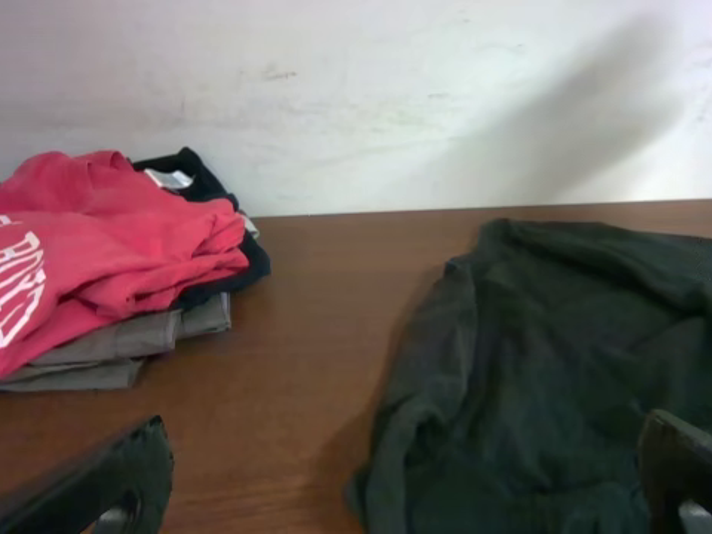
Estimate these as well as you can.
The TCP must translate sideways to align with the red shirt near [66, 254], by 246 millimetres to the left.
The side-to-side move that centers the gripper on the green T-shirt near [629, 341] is 185 millimetres to the right.
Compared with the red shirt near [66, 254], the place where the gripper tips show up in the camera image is lower.
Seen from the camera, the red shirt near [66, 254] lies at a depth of 343 millimetres.
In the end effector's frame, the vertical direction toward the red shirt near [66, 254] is down.
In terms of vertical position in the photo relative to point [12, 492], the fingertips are further up.
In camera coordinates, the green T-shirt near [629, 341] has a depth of 401 millimetres.
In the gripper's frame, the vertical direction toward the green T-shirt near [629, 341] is down.
